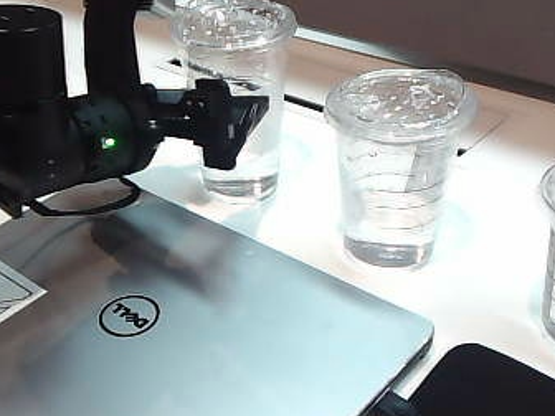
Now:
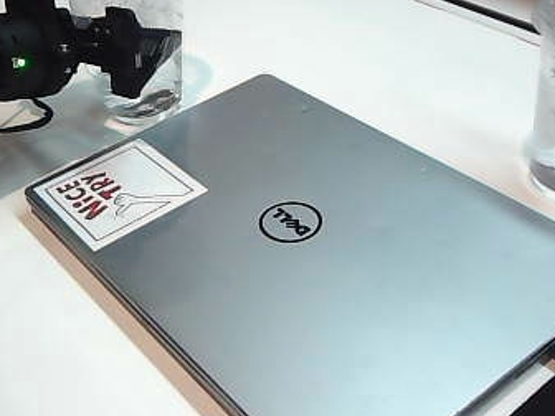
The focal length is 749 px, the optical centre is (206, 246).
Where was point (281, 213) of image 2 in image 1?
[120, 308]
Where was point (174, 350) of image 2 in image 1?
out of view
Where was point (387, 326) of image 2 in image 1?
[224, 408]
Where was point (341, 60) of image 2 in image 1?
[171, 153]
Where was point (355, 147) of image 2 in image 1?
[187, 237]
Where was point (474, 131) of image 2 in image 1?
[295, 212]
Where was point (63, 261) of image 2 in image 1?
out of view
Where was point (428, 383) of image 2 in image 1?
out of view
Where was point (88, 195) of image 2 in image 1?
out of view
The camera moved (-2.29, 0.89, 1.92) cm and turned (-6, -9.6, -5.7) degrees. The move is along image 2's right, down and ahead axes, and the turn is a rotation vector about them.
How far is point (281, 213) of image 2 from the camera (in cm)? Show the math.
Same point in image 1: (120, 308)
Lens distortion: small
Without the rotation = (120, 308) rotated by (6, 9.6, 5.7) degrees = (244, 227)
Parallax in x = 244 - 281 = -37 px
Pixels from centre = 244 - 206 = 38 px
Depth = (focal length * move right - pixels from centre * move ahead) / parallax = (749 * (-2.29) - 38 * 1.92) / (-37) = (-1715.21 - 72.96) / (-37) = -1788.17 / (-37) = 48.3 cm
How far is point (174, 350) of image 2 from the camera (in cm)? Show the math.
Same point in image 1: out of view, so can't triangulate
Depth by eye ≈ 42.0 cm
